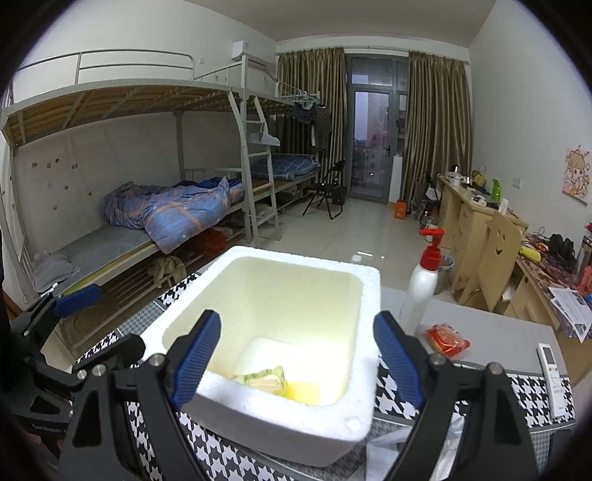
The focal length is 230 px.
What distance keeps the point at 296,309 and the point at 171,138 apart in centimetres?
260.0

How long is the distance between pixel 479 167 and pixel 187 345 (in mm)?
3507

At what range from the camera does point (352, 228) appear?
8.761 feet

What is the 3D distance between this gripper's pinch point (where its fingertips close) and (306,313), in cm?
14.3

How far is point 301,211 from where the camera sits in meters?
3.143

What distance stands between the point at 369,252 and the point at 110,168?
2.652m

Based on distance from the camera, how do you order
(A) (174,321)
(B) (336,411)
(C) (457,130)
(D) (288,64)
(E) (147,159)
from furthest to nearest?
(D) (288,64) → (C) (457,130) → (E) (147,159) → (A) (174,321) → (B) (336,411)

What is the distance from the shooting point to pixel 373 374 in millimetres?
124

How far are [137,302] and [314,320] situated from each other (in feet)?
5.198

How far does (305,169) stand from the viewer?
10.629 feet

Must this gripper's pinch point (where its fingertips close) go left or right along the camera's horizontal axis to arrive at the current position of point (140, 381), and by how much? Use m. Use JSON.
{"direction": "left", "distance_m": 0.055}

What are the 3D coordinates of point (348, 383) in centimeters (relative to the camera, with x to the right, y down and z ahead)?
(3.2, 8.1, 12.0)

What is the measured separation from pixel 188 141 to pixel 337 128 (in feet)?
7.583

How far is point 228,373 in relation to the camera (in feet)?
0.831

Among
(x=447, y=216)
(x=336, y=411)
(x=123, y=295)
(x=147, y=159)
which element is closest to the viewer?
(x=336, y=411)

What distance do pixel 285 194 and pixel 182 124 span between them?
1771 millimetres

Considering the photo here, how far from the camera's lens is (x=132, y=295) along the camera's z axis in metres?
1.325

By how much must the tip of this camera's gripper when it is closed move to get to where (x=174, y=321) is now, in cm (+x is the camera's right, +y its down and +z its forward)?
(-10.1, 2.0, 3.0)

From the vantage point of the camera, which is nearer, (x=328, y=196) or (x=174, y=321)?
(x=174, y=321)

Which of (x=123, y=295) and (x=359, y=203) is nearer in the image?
(x=123, y=295)

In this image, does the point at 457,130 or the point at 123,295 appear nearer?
the point at 123,295

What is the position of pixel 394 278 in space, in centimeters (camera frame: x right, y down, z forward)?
(81.5, 22.1, 176.1)

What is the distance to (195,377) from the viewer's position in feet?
0.249

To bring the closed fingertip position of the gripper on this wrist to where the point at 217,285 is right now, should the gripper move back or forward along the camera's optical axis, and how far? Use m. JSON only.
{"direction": "forward", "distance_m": 0.089}

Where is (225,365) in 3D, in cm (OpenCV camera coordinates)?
(-8.9, 14.0, 24.8)

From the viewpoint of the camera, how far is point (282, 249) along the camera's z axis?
7.122 ft

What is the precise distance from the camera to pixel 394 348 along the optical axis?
0.281 ft
